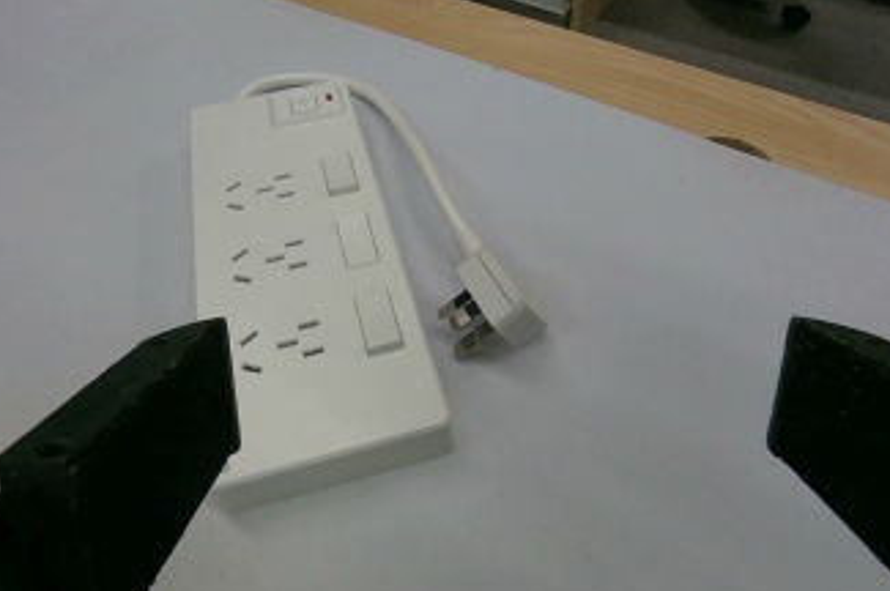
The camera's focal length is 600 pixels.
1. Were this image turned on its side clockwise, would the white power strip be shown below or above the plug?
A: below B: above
B
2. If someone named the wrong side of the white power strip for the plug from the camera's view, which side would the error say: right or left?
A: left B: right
A
